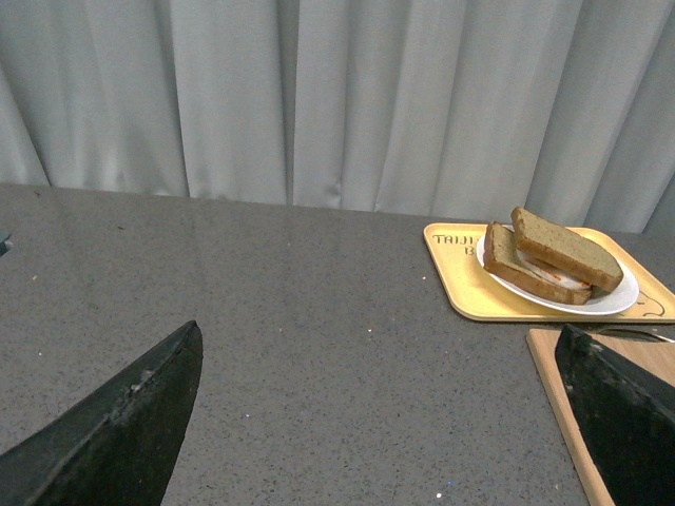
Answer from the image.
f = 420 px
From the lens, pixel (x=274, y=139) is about 683 mm away.
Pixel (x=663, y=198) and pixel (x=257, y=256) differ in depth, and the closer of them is pixel (x=257, y=256).
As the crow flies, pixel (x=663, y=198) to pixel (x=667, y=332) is 321 mm.
